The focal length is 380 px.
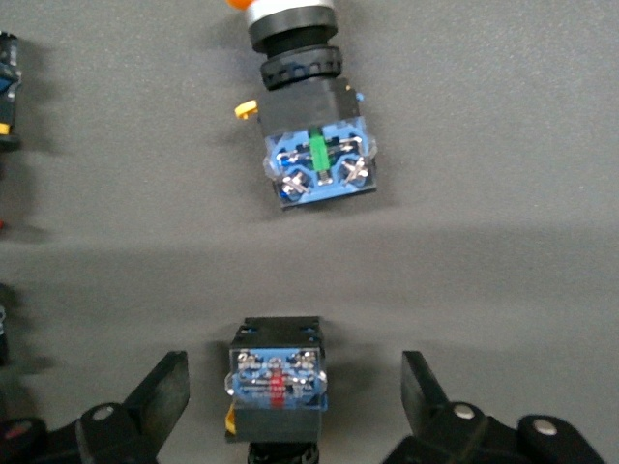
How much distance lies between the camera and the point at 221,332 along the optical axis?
0.161 meters

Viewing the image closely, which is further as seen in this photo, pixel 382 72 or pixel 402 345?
pixel 402 345

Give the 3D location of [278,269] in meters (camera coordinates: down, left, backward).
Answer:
(0.015, 0.014, -0.156)

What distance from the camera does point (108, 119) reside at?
144mm

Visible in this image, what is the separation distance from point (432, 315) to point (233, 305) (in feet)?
0.278

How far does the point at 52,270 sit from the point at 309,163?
120 millimetres

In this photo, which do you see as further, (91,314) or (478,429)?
(91,314)

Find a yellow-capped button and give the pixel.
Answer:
(276, 387)

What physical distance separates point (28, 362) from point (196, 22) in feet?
0.525

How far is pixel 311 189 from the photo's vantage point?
122 millimetres

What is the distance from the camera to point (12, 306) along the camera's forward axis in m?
0.158

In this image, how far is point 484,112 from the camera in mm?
144

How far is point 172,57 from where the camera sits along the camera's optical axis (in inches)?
5.53

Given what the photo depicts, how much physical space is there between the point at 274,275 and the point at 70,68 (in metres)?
0.112

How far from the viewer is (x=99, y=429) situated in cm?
9.9

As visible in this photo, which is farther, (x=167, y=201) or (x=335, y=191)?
(x=167, y=201)

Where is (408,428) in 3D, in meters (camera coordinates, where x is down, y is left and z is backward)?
(0.089, -0.044, -0.169)

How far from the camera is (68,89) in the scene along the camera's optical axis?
0.143 meters
